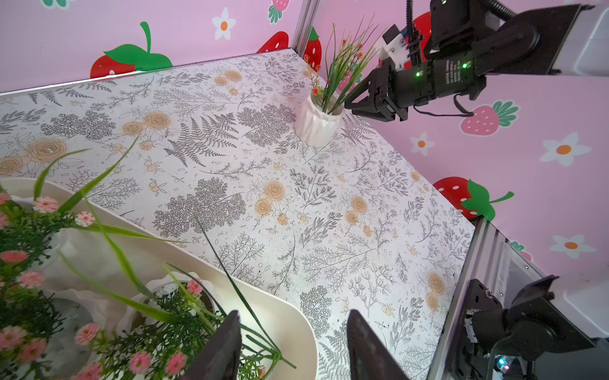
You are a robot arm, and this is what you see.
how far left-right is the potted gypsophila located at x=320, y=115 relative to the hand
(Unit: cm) Something like 4.5cm to the right.
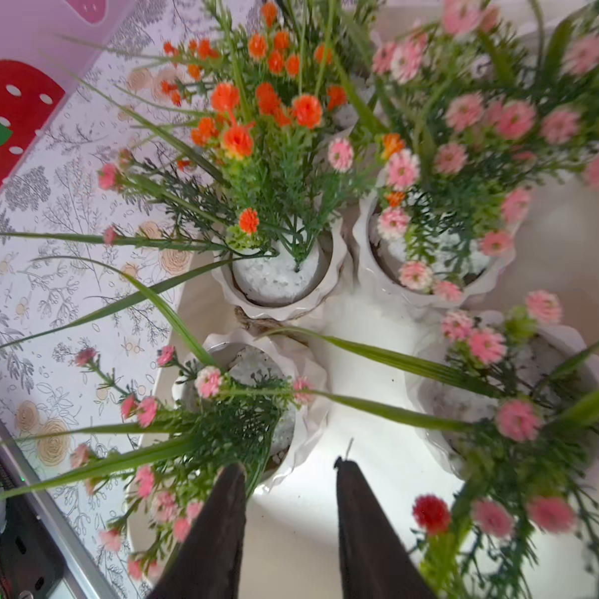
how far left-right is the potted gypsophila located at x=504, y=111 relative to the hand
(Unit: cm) Something like 7.1cm to the right.
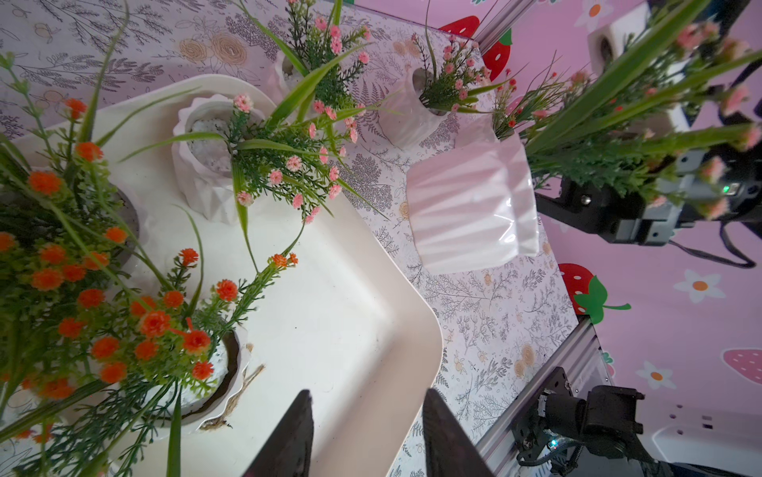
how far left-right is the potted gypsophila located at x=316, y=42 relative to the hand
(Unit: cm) Something like 4.7cm to the left.
